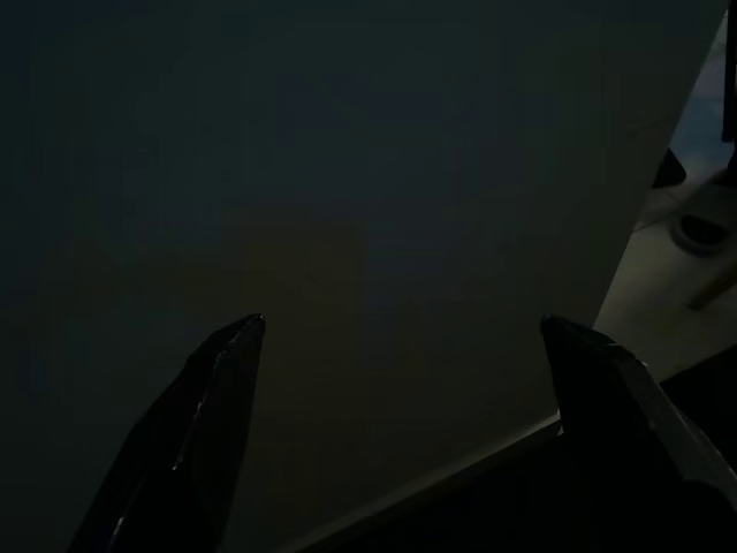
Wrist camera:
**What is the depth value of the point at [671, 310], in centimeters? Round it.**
Somewhere near 90 cm.

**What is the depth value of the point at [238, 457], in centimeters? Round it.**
The camera is 9 cm from the point at [238, 457].

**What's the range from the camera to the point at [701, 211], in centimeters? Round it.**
I'd say 94 cm.

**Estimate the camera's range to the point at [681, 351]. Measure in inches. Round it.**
Depth: 34 in.

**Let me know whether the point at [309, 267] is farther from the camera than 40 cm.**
No

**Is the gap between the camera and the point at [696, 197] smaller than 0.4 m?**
No

